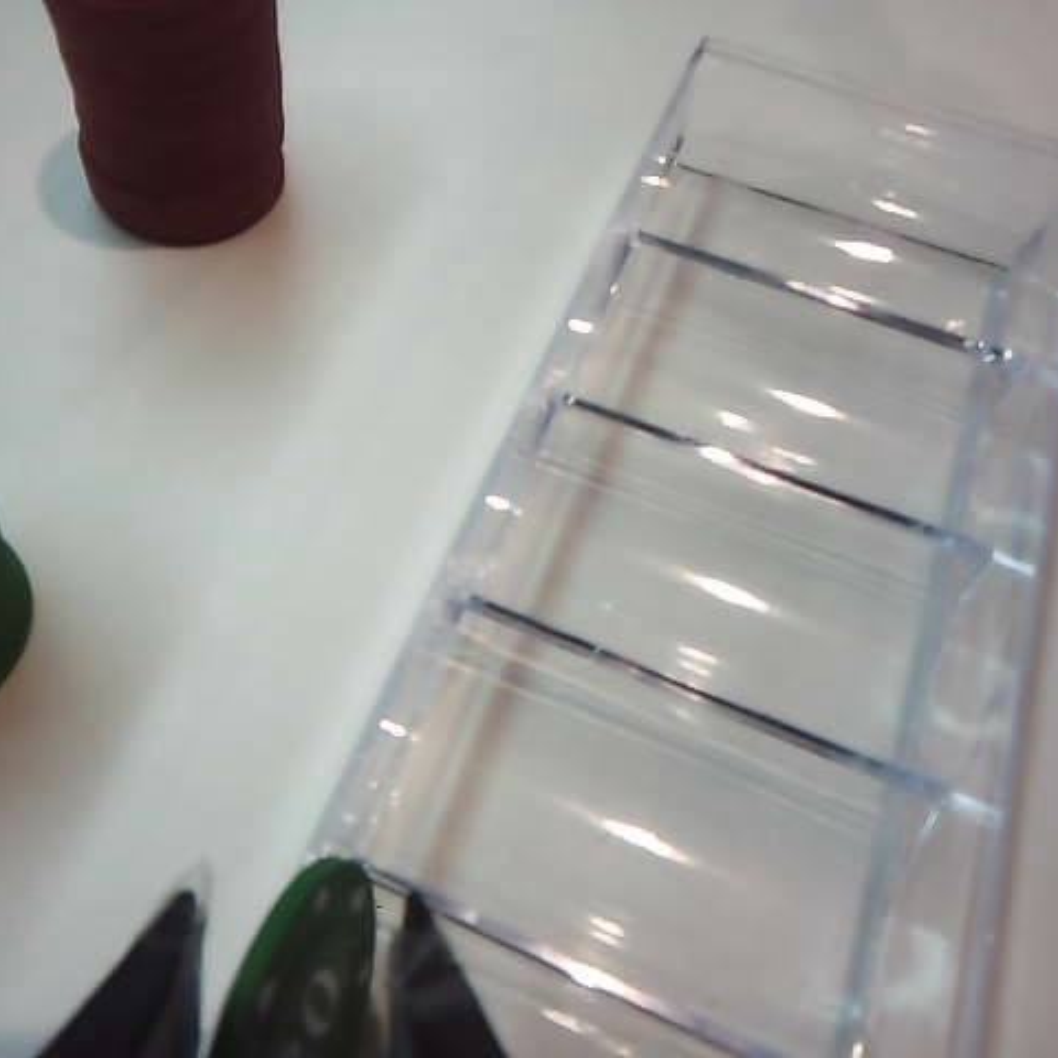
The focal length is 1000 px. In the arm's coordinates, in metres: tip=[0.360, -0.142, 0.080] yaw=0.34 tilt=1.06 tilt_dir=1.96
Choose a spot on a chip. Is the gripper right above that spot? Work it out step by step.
Chip: at (305, 970)
Where the gripper would land: (311, 950)
Gap right in the image ≈ -0.001 m
Gap up in the image ≈ -0.001 m
Image right, in the arm's axes = (cos(yaw), sin(yaw)) = (cos(0.34), sin(0.34)) = (0.943, 0.333)
Image up, in the arm's axes = (-sin(yaw), cos(yaw)) = (-0.333, 0.943)
Move = gap right * image right + gap up * image up = -0.001 * (0.943, 0.333) + (-0.001) * (-0.333, 0.943) = (-0.001, -0.001) m
New position = tip + move = (0.360, -0.142) + (-0.001, -0.001) = (0.359, -0.143) m
Length of the move = sqrt((-0.001)^2 + (-0.001)^2) = 0.001 m
Lined up (within 0.02 m)? 0.001 < 0.02, so yes
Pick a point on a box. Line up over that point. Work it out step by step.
Box: at (774, 664)
Where the gripper would land: (311, 950)
Gap right in the image ≈ 0.064 m
Gap up in the image ≈ 0.050 m
Image right, in the arm's axes = (cos(yaw), sin(yaw)) = (cos(0.34), sin(0.34)) = (0.943, 0.333)
Image up, in the arm's axes = (-sin(yaw), cos(yaw)) = (-0.333, 0.943)
Move = gap right * image right + gap up * image up = 0.064 * (0.943, 0.333) + 0.050 * (-0.333, 0.943) = (0.044, 0.068) m
New position = tip + move = (0.360, -0.142) + (0.044, 0.068) = (0.404, -0.074) m
Length of the move = sqrt(0.044^2 + 0.068^2) = 0.081 m
Lined up before moving (within 0.02 m)? 0.081 >= 0.02, so no
